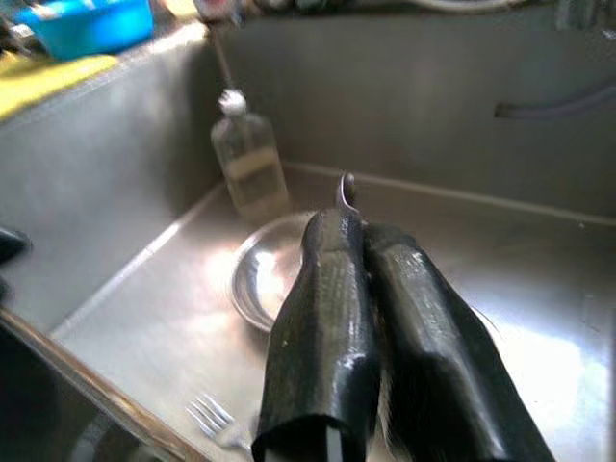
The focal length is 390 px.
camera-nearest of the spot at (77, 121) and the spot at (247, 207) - The spot at (77, 121)
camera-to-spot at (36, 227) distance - 40.7cm
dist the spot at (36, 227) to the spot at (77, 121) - 12.3cm
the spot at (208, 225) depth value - 55.6cm
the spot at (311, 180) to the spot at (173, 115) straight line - 21.3cm
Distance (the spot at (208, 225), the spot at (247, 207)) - 6.7cm
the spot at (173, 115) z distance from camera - 51.5cm
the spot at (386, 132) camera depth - 49.3cm
